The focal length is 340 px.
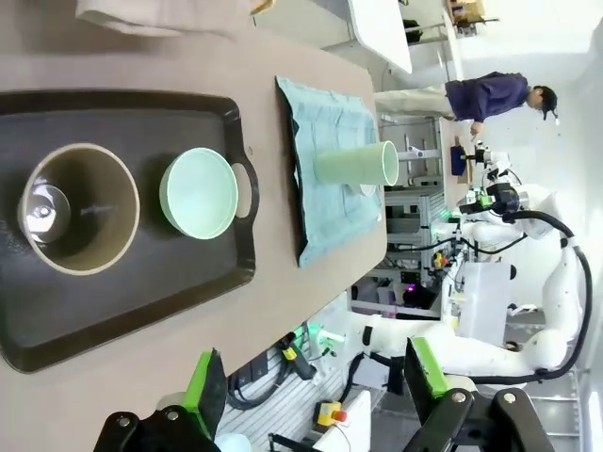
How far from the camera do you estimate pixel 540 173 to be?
416.6 centimetres

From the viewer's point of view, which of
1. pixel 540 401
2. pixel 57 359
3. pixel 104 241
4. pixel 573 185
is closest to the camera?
pixel 104 241

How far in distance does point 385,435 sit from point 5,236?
3.890m

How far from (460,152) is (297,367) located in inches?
80.62

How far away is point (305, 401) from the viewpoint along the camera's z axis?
0.991 m

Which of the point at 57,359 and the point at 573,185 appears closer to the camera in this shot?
the point at 57,359

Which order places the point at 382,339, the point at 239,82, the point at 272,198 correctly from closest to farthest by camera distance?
the point at 239,82
the point at 272,198
the point at 382,339

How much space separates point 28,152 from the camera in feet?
0.877

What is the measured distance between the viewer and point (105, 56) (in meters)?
0.330

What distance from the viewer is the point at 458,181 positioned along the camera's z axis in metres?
2.461

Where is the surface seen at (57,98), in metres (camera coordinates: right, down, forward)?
(-0.256, -0.141, 0.276)

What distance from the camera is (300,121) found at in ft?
2.097

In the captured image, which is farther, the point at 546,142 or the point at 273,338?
the point at 546,142

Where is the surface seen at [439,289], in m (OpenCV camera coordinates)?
(1.169, 0.487, 2.682)

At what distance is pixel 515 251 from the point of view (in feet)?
13.653

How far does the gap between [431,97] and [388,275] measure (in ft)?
4.633

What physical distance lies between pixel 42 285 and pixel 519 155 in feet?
17.996

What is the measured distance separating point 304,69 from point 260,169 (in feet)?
0.895

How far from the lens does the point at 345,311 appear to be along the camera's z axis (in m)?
1.045

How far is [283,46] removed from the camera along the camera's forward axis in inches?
24.04

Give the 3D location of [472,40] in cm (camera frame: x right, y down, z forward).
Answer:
(212.1, -236.2, 336.2)

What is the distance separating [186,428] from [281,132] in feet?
1.922

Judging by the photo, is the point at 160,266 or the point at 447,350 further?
the point at 447,350
